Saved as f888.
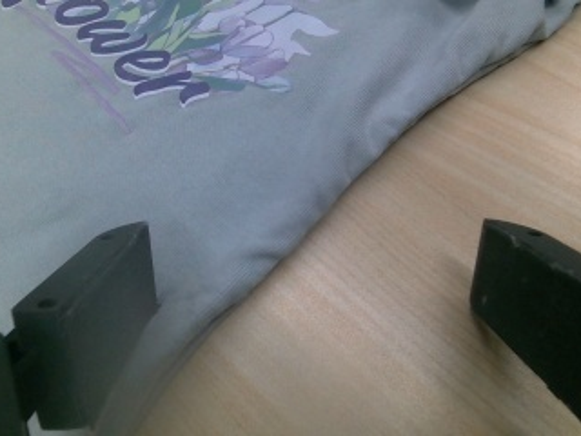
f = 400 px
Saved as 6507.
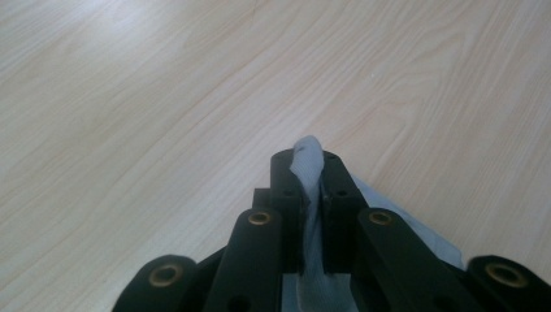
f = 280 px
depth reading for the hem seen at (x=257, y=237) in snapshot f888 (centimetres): 10.3
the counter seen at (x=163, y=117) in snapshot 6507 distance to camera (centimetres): 22.2
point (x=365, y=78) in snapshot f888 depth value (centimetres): 12.8
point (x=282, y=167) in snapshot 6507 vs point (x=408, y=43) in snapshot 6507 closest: point (x=282, y=167) in snapshot 6507
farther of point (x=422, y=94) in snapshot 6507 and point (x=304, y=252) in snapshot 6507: point (x=422, y=94) in snapshot 6507
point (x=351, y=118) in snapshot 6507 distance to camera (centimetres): 23.1
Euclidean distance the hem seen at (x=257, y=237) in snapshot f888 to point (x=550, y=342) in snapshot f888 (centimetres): 6.5
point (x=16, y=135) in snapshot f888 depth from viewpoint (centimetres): 12.6
